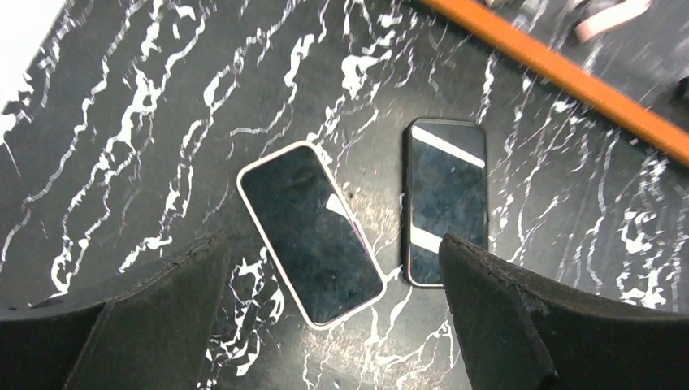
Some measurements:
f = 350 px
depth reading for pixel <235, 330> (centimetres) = 29.4
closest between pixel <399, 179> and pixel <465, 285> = pixel <465, 285>
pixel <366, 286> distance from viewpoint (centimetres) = 30.0
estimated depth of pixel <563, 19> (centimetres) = 34.4
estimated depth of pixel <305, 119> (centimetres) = 31.6
